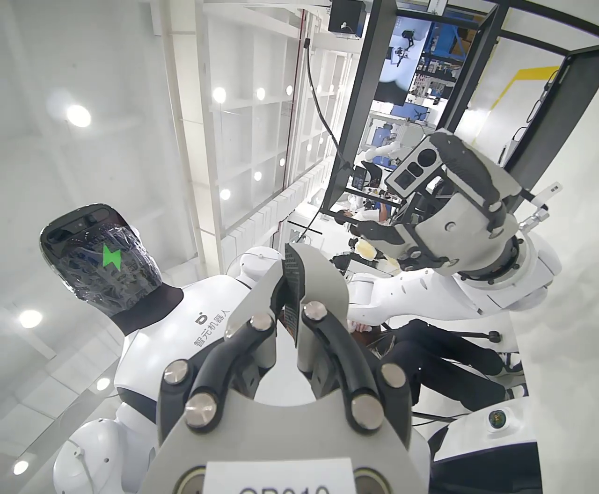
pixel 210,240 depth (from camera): 12.1 feet
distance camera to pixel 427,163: 0.8 feet
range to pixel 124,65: 7.3 feet
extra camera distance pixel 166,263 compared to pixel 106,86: 5.0 feet
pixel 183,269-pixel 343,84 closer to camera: pixel 183,269
